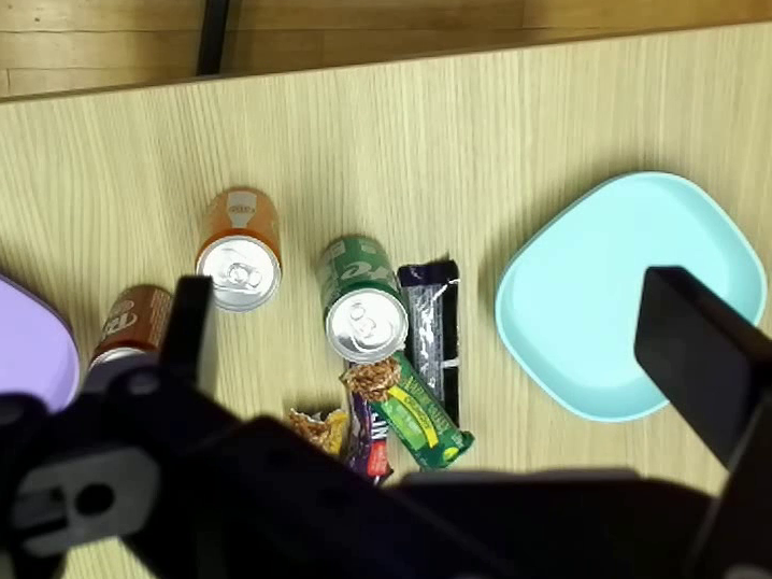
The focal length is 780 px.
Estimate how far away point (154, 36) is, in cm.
126.8
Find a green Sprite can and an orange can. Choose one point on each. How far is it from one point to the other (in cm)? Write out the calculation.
Green Sprite can: pixel (361, 296), depth ~ 51.0 cm
Orange can: pixel (237, 258), depth ~ 50.1 cm
Offset in the image plane ~ 8.4 cm
Depth offset = 51.0 - 50.1 = 0.9 cm
Total distance = sqrt(offset in the image plane**2 + depth offset**2) = sqrt(8.4**2 + 0.9**2) = 8.4 cm
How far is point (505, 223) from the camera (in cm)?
60.7
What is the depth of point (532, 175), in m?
0.595
